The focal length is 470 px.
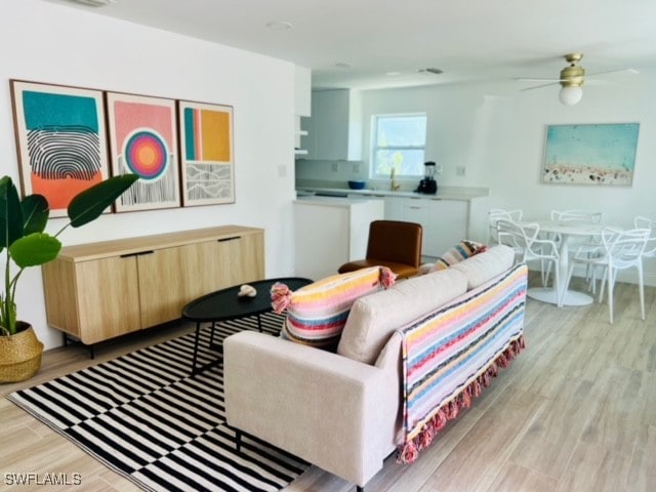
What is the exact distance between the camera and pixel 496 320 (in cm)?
269

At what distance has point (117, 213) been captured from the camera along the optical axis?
11.9 ft

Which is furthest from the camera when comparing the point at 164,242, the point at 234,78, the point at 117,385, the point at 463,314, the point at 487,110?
the point at 487,110

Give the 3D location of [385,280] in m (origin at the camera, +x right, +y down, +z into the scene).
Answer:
(0.28, 0.17, 2.28)

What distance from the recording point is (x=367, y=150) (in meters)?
7.09

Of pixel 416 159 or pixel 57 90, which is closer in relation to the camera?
pixel 57 90

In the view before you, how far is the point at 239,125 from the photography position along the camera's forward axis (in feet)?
14.9

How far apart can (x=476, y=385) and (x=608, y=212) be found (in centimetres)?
396

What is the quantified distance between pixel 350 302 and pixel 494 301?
0.97 meters

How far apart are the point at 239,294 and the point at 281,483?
1411mm

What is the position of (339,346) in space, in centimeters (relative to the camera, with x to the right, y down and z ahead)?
(5, 42, 194)

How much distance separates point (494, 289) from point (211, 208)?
2755 mm

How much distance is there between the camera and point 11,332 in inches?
112

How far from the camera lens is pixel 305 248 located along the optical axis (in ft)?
17.5

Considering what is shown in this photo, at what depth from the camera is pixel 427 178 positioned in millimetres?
6492

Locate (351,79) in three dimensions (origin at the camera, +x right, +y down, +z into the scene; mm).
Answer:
(288, -2083, 5887)

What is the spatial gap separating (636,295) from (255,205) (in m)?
4.10

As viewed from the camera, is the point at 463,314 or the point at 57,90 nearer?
the point at 463,314

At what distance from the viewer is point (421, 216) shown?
241 inches

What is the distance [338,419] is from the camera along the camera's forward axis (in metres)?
1.77

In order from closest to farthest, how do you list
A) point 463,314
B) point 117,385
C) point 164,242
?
point 463,314 → point 117,385 → point 164,242

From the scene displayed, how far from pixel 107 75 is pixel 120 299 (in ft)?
5.40
